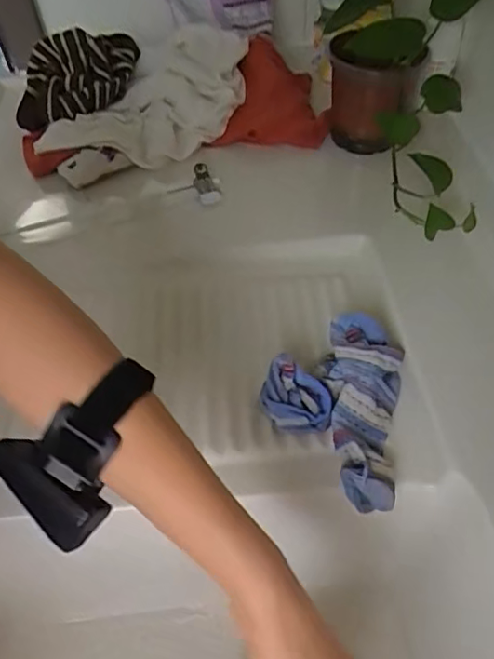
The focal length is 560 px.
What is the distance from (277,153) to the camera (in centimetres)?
73.9

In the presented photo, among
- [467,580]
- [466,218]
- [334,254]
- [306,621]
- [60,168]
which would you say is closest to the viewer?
[306,621]

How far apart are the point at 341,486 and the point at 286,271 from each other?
0.259 meters

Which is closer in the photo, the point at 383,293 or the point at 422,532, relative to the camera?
the point at 422,532

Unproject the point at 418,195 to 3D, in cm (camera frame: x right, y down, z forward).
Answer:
(18.1, -14.1, 59.2)

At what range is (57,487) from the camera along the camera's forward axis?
0.300m

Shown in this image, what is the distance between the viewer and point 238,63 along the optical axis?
34.60 inches

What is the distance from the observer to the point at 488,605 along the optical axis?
43.8 cm

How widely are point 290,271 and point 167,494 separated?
0.368 meters

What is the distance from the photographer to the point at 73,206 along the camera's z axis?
2.341ft

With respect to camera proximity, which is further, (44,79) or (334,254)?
(44,79)

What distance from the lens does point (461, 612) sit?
17.65 inches

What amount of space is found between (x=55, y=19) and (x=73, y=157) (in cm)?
26.7

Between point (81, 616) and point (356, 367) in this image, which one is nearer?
point (356, 367)

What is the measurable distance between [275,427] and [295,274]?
212 mm

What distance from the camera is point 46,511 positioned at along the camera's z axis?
0.996 ft

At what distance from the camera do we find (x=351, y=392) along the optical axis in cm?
44.4

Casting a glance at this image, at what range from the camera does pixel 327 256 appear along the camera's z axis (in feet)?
2.052

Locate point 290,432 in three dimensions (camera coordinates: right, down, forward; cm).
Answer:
(3.5, 8.3, 44.6)

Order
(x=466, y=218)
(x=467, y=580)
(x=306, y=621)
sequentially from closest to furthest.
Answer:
(x=306, y=621)
(x=467, y=580)
(x=466, y=218)

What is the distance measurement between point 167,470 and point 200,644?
303mm

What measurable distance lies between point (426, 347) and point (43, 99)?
0.577 meters

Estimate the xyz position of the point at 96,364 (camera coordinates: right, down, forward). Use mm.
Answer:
(-75, 17, 274)
